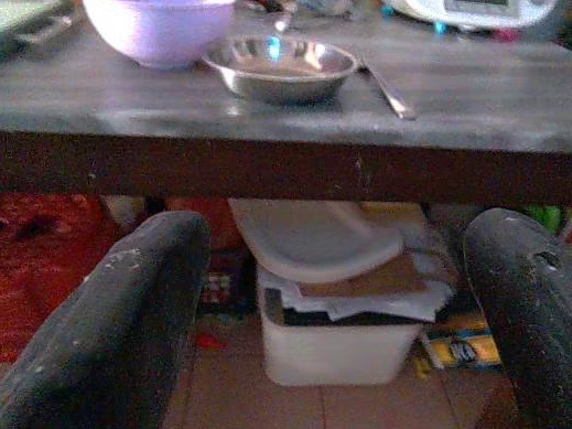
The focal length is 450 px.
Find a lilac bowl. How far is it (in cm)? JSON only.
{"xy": [161, 23], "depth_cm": 37.6}
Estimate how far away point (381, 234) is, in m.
0.92
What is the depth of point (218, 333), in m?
1.04
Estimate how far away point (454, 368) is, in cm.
102.4
